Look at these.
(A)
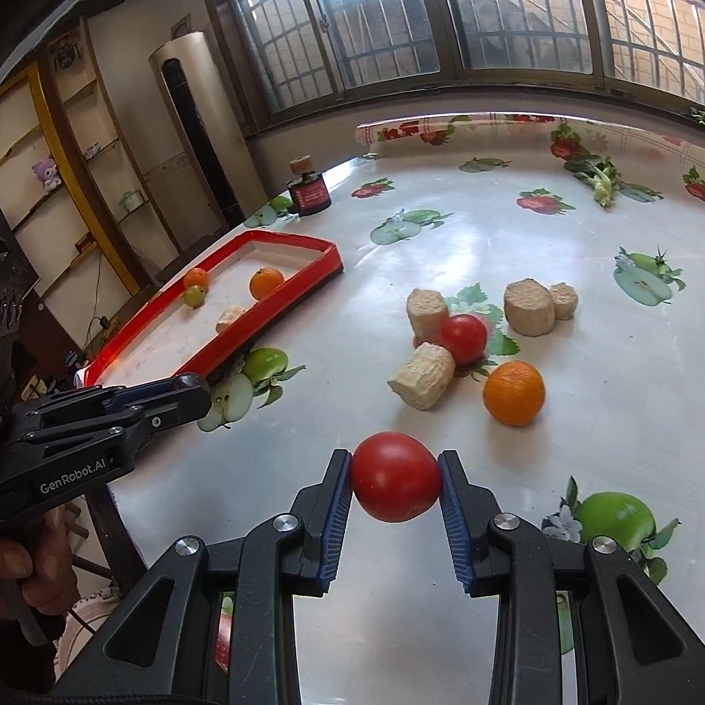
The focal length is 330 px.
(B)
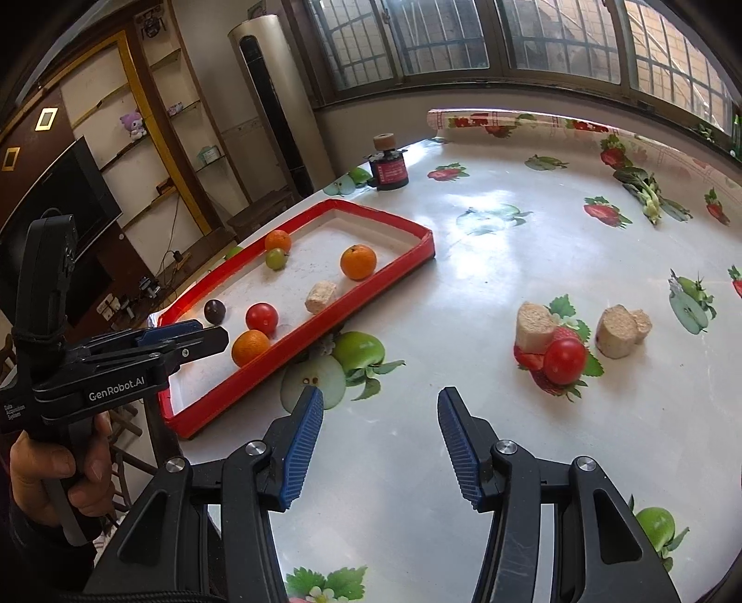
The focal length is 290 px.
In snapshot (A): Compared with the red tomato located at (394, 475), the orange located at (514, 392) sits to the right in the photo.
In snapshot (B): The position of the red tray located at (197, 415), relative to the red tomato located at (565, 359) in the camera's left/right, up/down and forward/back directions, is 26 centimetres left, 5 centimetres down and 3 centimetres forward.
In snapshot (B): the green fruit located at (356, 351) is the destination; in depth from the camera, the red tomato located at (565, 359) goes farther
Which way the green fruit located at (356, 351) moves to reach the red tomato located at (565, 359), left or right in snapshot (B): right.
